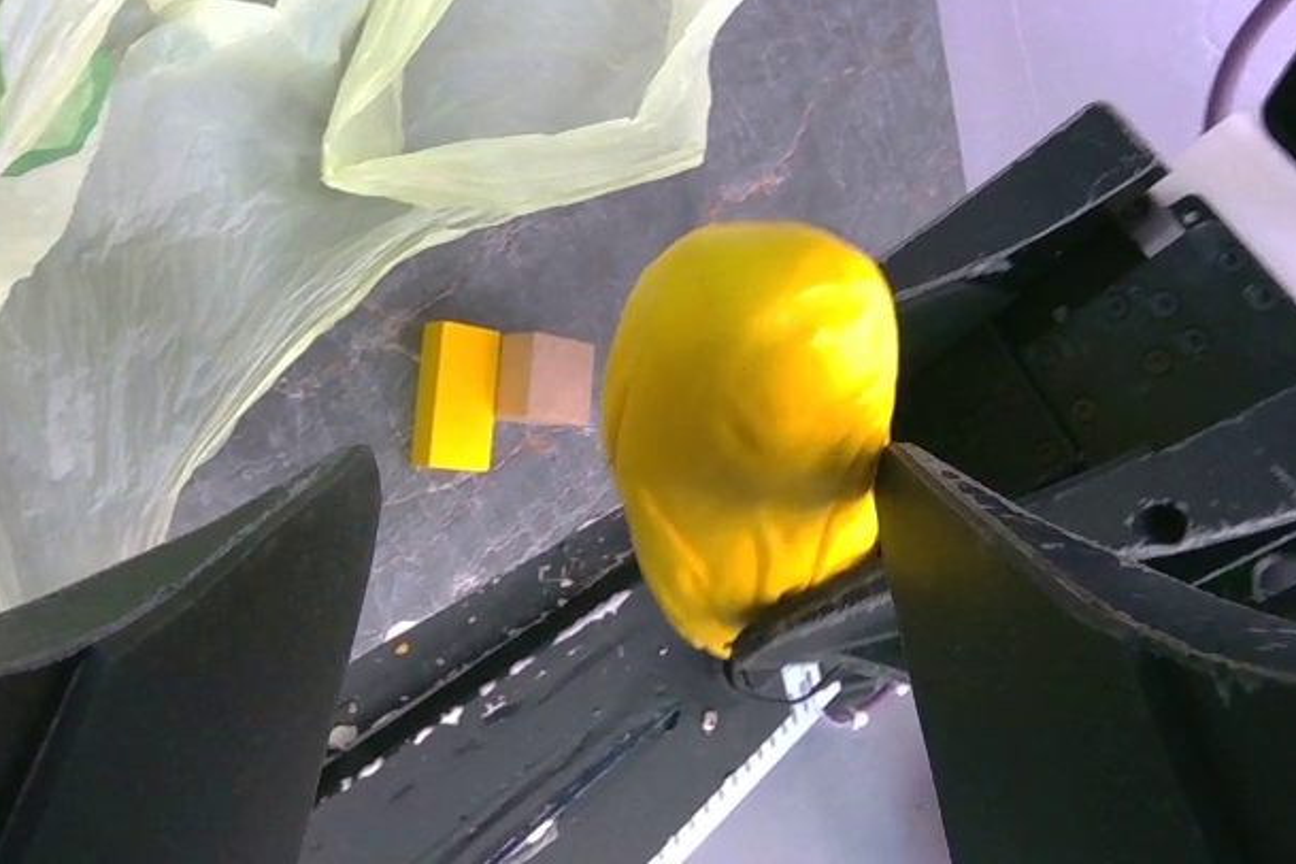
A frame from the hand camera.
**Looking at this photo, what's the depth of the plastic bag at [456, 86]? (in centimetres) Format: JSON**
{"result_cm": 31.0}

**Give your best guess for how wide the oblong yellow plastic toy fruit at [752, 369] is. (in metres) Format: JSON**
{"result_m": 0.043}

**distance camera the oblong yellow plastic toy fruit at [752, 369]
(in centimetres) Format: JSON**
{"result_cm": 12.6}

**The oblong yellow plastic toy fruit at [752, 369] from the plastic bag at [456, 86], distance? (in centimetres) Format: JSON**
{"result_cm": 22.0}

